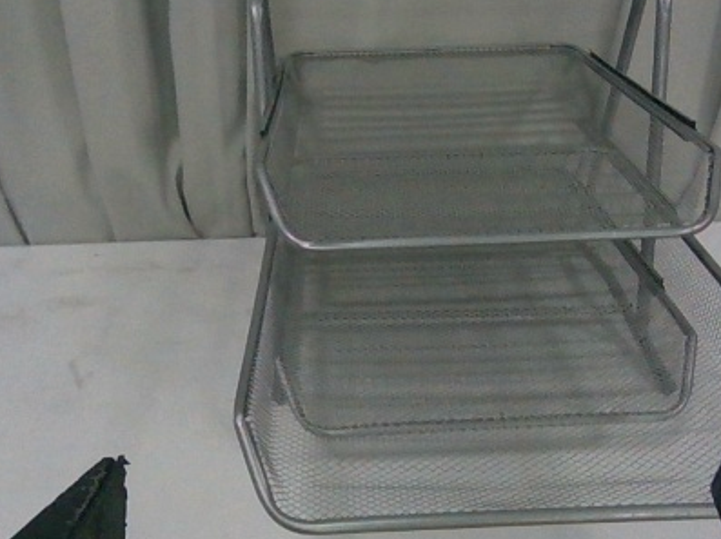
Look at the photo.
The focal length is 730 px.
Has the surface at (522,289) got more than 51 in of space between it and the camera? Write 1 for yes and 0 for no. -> 0
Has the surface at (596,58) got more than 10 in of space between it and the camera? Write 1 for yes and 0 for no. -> 1
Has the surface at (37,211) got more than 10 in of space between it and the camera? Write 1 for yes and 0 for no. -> 1
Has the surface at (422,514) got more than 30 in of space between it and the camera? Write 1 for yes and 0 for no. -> 0
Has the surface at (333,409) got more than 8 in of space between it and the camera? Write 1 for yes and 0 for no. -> 1
